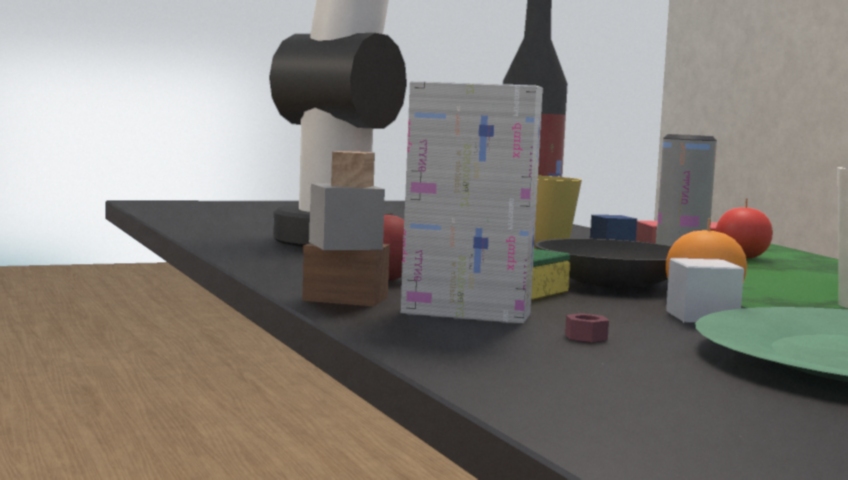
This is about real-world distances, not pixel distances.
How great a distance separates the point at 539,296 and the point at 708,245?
0.140 metres

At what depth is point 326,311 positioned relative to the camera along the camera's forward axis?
0.750 meters

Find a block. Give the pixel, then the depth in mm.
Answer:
(345, 275), 779 mm

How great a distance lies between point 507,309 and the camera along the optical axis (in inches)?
28.91

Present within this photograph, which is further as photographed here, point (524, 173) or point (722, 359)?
point (524, 173)

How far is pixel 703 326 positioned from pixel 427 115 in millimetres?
237

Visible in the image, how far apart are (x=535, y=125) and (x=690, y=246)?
19.3 centimetres

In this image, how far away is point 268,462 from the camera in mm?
2351

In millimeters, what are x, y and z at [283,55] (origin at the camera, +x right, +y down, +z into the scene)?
(-150, -197, 1112)

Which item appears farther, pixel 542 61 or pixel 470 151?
pixel 542 61

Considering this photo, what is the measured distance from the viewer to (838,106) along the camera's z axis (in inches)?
191.59

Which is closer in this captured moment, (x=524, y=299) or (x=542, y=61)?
(x=524, y=299)

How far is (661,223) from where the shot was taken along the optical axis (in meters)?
1.059

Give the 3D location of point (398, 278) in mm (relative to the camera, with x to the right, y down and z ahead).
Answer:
(-22, 33, 891)

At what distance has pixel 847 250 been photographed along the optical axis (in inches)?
33.46

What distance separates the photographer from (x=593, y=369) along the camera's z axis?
60.9cm

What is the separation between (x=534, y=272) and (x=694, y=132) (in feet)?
17.417

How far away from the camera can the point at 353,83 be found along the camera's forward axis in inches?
41.86
